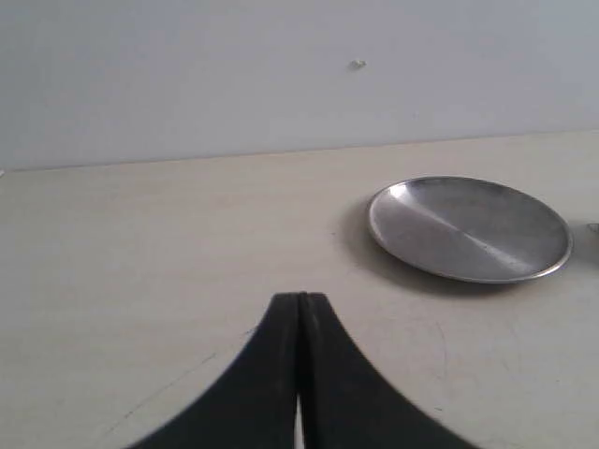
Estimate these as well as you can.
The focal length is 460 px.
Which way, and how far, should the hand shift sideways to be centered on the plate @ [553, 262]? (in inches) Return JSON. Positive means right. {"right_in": 9}
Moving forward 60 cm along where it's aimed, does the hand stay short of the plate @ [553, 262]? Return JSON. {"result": false}
